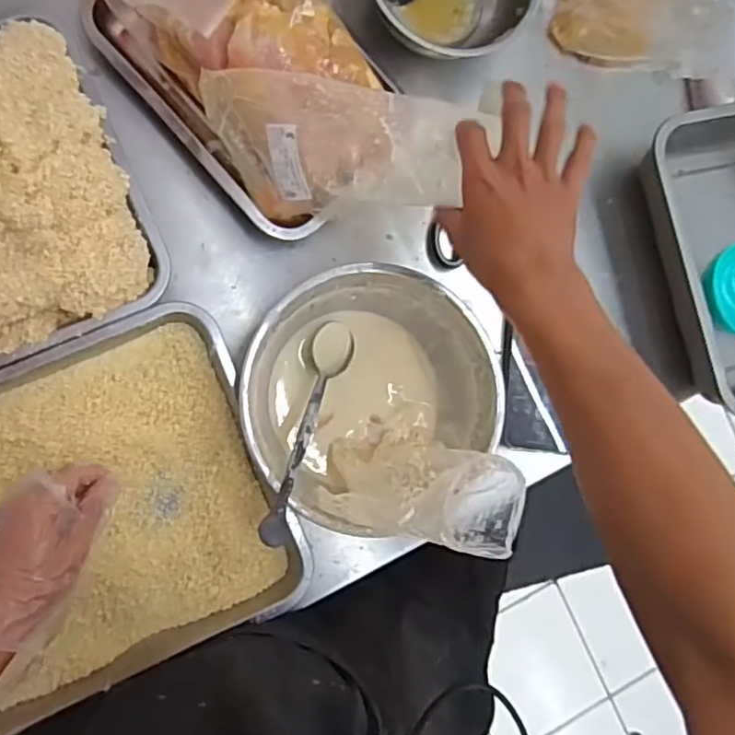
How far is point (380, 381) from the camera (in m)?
0.553
